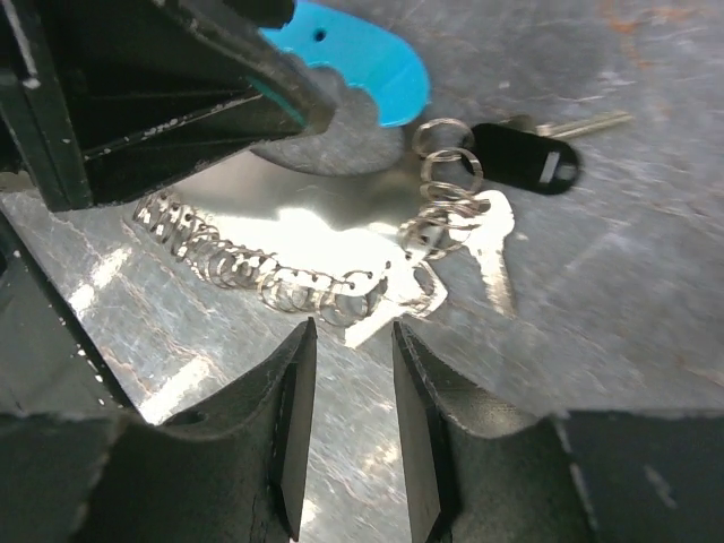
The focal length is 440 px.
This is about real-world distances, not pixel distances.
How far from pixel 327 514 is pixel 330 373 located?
71 mm

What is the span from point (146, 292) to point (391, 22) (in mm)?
184

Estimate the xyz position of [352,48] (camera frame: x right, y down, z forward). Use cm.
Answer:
(-0.3, -9.9, 19.5)

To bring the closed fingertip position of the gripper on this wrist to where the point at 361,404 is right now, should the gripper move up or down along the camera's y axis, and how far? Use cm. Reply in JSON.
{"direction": "down", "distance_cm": 4.1}

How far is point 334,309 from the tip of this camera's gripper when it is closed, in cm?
6.0

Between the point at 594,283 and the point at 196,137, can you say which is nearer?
the point at 196,137

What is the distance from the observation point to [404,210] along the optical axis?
0.20 meters

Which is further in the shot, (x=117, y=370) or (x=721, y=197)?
(x=117, y=370)

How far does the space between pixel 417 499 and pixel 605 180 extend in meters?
0.14

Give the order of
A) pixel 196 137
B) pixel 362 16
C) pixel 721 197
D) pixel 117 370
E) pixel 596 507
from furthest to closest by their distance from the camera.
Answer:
pixel 117 370
pixel 362 16
pixel 721 197
pixel 196 137
pixel 596 507

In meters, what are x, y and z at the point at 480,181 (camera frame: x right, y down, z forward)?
(0.050, -0.038, 0.185)

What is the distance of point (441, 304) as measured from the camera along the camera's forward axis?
0.19 m

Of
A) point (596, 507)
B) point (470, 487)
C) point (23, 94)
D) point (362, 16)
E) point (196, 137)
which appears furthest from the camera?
point (362, 16)

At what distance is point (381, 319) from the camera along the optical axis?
0.20 meters

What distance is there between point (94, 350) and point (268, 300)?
12.0cm

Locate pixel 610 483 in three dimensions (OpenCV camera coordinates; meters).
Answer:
(0.017, 0.015, 0.031)

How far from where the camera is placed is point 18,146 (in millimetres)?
86

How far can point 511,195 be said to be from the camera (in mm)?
182

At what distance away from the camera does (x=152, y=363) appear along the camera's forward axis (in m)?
0.24

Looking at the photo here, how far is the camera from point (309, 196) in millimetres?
208

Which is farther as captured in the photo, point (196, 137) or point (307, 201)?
point (307, 201)

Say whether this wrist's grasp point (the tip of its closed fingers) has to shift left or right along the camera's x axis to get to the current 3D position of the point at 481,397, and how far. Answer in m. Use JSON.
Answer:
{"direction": "right", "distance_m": 0.025}

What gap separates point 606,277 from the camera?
0.17 metres

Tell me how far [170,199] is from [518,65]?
0.587 ft

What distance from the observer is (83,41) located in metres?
0.09

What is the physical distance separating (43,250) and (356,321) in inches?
7.86

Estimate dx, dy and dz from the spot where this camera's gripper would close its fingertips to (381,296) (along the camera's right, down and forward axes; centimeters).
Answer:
(1.2, -1.0, 5.2)
